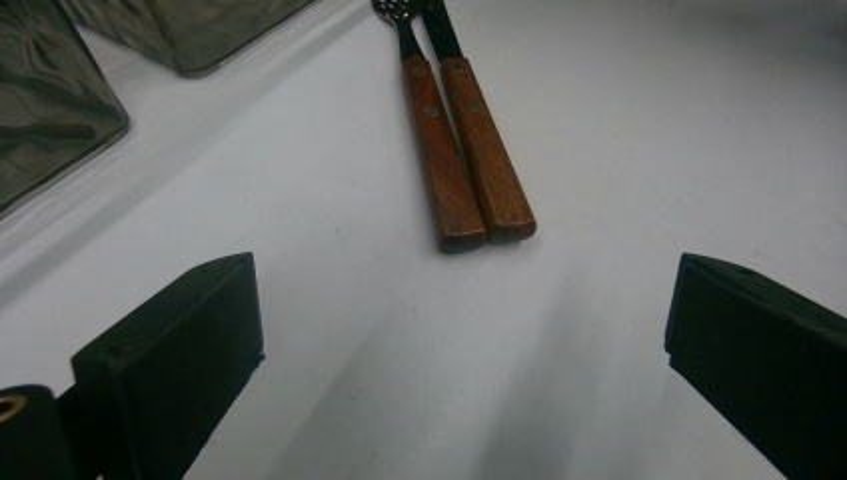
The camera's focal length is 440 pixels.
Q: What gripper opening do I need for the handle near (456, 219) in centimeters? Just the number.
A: 1.4
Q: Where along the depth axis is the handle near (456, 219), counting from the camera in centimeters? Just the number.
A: 14.2
